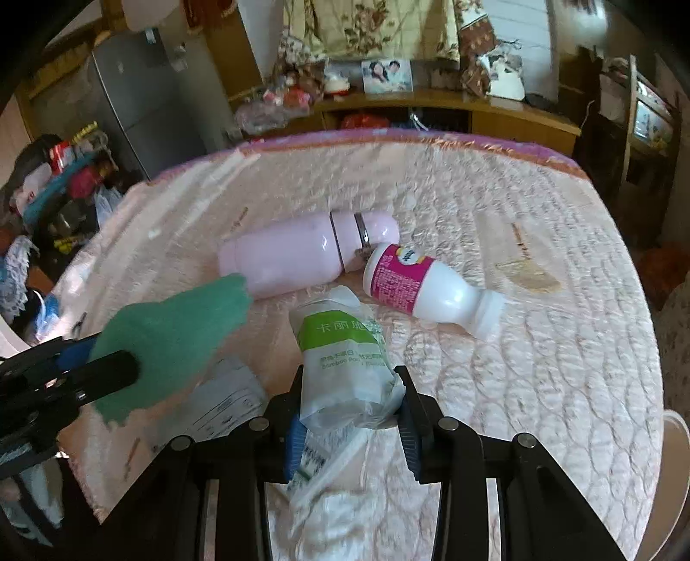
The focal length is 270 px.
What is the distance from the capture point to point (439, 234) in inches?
10.85

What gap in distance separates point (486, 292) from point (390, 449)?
13.1 cm

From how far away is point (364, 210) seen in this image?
326 mm

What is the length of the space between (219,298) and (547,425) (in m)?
0.243

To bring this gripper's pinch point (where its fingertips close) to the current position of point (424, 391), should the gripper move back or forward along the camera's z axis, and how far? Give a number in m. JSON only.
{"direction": "forward", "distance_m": 0.053}

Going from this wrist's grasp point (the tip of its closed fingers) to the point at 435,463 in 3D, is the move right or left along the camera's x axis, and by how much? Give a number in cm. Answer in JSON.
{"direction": "right", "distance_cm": 2.5}

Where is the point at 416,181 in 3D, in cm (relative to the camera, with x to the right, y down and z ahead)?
(10.1, -18.4, 35.0)

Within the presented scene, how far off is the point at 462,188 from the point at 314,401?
1.168 ft

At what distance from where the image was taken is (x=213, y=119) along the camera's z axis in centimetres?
148.8

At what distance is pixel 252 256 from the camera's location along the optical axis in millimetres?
216

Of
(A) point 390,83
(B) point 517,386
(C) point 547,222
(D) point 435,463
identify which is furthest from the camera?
(A) point 390,83

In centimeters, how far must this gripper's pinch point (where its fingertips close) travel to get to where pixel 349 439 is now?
4.8

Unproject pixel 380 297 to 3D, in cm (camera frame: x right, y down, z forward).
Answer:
(2.6, -0.8, 20.9)

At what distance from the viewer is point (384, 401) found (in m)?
0.089

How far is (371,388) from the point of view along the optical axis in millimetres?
88

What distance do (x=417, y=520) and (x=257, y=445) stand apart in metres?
0.136

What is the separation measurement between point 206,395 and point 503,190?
43.0 centimetres

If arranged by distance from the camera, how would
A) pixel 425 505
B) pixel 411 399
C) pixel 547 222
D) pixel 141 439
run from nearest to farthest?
pixel 411 399 → pixel 425 505 → pixel 141 439 → pixel 547 222

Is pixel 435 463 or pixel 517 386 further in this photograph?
pixel 517 386

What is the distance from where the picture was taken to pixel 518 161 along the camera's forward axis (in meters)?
0.359

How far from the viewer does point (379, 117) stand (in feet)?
3.613

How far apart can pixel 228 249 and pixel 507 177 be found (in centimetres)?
40.5

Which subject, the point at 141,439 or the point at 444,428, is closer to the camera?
the point at 444,428

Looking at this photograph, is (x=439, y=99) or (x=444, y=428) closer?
(x=444, y=428)

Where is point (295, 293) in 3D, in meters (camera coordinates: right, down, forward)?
(-0.051, -0.013, 0.261)

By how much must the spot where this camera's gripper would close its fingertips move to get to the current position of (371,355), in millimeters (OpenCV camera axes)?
(8, -18, -28)

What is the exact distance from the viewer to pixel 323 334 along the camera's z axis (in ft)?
0.354
